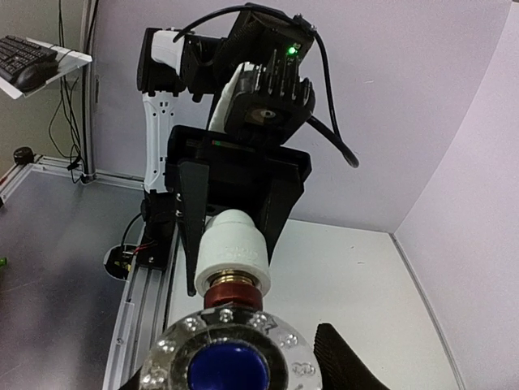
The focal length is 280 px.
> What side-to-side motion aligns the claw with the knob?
left by 0.009 m
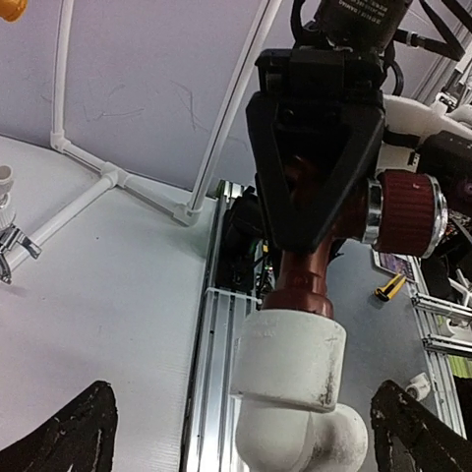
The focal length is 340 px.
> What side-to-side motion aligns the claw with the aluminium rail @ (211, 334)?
left by 0.058 m
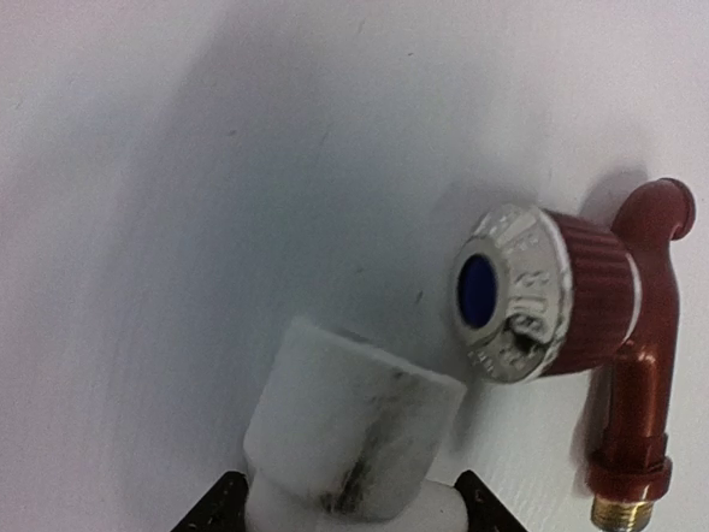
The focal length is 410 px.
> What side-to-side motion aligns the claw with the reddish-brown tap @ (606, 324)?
right by 0.050 m
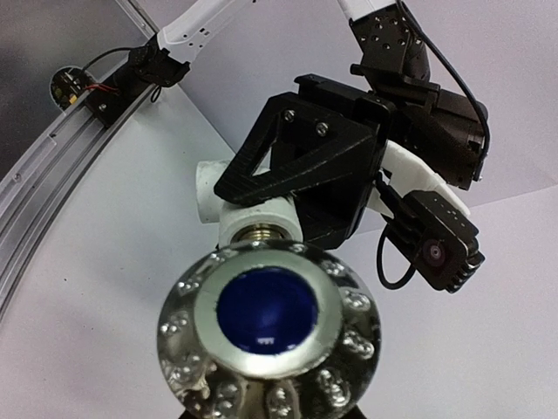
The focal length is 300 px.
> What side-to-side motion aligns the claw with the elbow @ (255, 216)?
left by 0.009 m
